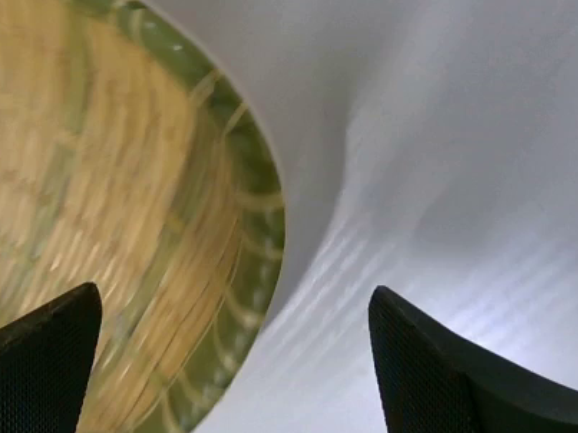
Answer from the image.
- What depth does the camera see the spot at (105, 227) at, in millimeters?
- Approximately 177 mm.
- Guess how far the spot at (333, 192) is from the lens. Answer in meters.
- Depth: 0.160 m.
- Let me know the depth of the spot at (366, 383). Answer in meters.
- It's 0.183 m away.
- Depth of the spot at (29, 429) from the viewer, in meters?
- The spot at (29, 429) sits about 0.099 m away.
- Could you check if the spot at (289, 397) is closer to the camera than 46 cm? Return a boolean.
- true
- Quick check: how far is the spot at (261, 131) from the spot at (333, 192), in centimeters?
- They're about 4.3 cm apart.
